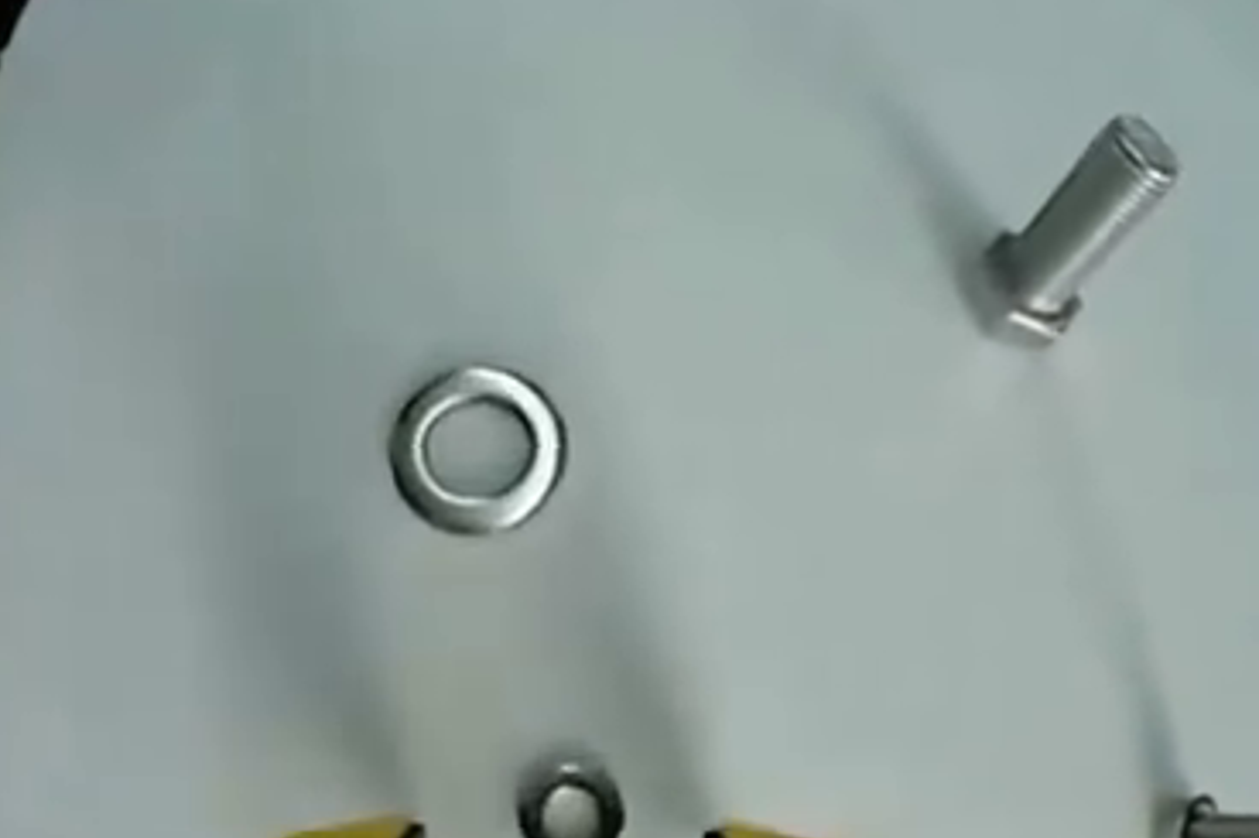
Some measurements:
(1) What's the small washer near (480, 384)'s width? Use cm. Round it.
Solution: approx. 3 centimeters
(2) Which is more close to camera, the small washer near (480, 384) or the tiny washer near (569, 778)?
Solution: the tiny washer
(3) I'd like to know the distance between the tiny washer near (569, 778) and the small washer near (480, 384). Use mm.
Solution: approx. 79 millimeters
